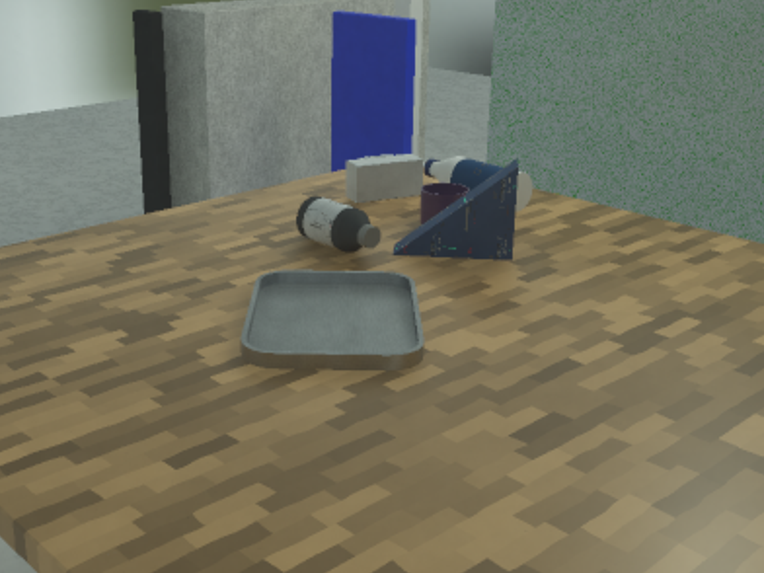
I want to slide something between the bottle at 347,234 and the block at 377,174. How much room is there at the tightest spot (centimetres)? Approximately 15.8 centimetres
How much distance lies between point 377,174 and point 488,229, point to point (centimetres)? Approximately 30.5 centimetres
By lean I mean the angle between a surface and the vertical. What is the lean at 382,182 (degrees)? Approximately 0°
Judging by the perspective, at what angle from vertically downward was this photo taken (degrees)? Approximately 69°
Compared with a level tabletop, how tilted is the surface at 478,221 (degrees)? Approximately 90°
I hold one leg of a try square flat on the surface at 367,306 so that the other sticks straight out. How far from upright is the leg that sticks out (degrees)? Approximately 0°
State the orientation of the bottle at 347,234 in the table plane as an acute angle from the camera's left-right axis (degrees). Approximately 47°
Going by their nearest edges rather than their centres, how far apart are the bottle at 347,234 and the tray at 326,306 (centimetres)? Approximately 8.3 centimetres
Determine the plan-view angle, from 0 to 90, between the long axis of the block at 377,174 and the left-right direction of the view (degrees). Approximately 27°
